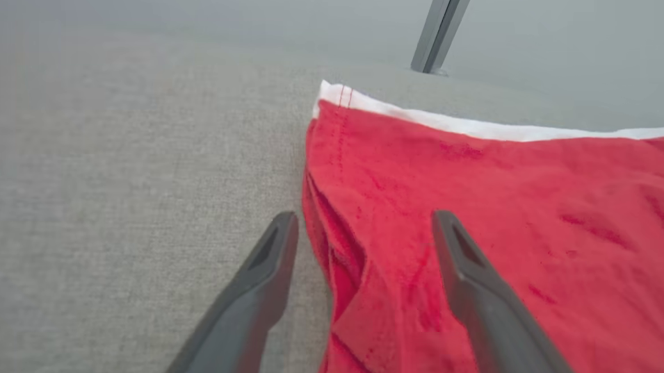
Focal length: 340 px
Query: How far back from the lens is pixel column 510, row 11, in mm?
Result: 562 millimeters.
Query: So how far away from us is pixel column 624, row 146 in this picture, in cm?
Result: 17.9 centimeters.
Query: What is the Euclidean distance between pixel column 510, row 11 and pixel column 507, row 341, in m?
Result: 0.663 meters.
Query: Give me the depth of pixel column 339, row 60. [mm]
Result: 304 millimeters.
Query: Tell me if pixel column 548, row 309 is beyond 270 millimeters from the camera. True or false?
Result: False.
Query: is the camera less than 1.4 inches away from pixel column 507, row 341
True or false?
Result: False.
